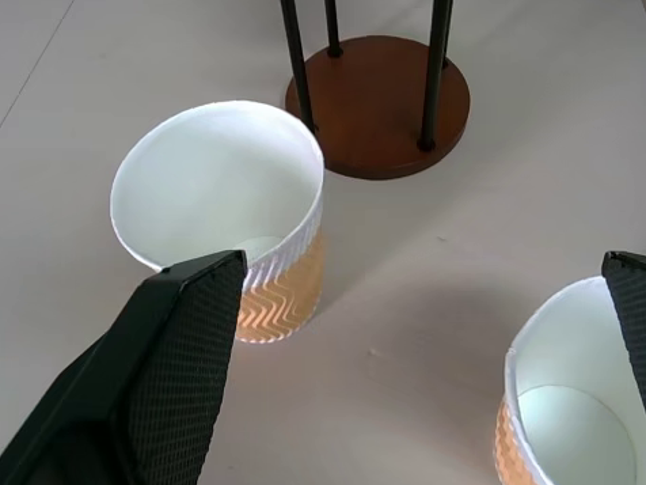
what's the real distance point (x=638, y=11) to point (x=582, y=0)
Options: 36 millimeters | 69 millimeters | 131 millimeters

36 millimeters

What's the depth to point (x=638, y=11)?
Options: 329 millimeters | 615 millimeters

329 millimeters

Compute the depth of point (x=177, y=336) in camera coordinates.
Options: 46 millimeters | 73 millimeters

73 millimeters

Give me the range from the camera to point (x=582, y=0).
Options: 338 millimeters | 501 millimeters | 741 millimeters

338 millimeters

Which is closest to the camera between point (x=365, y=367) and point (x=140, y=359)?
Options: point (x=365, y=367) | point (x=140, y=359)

point (x=140, y=359)

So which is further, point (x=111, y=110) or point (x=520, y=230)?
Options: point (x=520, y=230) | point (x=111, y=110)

point (x=111, y=110)

